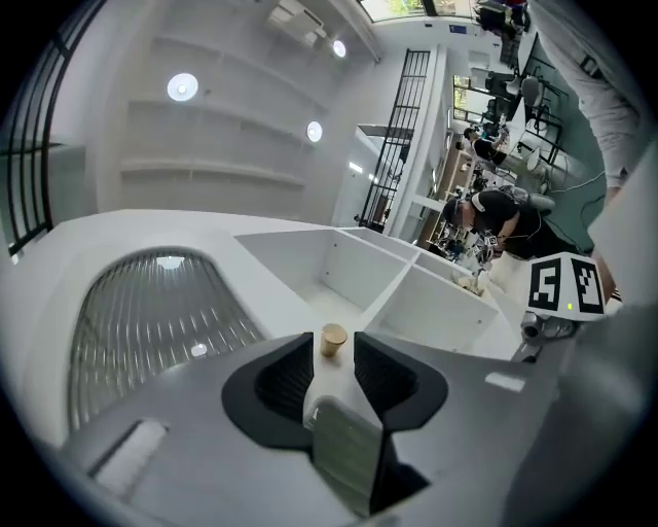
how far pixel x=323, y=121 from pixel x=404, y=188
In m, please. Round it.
2.9 metres.

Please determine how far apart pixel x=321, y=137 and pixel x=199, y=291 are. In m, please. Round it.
5.0 metres.

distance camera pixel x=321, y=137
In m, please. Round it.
3.7 metres.

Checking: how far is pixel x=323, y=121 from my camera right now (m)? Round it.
3.5 metres.

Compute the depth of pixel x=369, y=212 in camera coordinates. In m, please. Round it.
4.3 metres.

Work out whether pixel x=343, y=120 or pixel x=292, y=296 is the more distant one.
Pixel x=343, y=120.

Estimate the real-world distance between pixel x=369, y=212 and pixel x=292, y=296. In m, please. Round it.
4.5 metres.

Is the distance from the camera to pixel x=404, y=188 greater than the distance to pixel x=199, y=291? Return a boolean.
True

